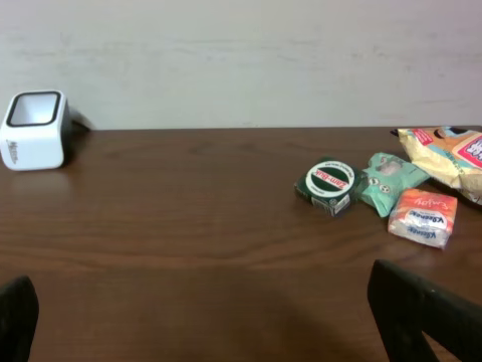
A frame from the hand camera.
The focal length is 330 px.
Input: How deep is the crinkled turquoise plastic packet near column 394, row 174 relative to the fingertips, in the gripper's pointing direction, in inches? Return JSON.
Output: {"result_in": 12.1}
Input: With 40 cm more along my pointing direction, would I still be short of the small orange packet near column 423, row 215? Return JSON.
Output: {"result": false}
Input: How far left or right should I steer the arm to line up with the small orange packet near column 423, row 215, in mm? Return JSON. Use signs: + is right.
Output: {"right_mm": 241}
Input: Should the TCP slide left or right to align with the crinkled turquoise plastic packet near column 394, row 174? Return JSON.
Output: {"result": "right"}
